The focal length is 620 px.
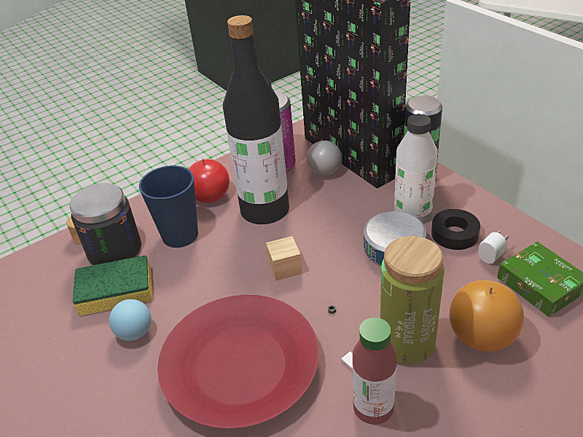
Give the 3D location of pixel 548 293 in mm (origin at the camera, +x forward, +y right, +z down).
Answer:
(755, 311, 90)

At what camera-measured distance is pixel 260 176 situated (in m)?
0.874

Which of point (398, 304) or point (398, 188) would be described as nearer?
point (398, 304)

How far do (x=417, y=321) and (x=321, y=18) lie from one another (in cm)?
47.2

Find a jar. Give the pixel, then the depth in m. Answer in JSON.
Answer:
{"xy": [412, 296], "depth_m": 0.643}

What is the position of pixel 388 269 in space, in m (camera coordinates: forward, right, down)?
(0.646, 0.100, 0.053)

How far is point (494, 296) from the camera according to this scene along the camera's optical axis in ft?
2.278

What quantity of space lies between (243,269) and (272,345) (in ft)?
0.473

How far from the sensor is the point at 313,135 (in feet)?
3.502

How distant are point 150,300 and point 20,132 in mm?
2185

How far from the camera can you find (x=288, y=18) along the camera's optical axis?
9.033ft

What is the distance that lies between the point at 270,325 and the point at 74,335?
0.829 feet

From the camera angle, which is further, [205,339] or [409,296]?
[205,339]

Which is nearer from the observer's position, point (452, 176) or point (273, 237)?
point (273, 237)

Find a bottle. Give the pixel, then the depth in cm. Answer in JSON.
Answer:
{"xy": [374, 372], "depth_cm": 61.0}

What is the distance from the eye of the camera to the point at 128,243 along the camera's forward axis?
0.871 meters

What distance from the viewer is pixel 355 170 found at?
100.3 centimetres

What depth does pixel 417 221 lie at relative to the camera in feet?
2.816

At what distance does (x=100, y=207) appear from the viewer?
2.728 feet

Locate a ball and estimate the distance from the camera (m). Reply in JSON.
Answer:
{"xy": [130, 320], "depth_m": 0.750}
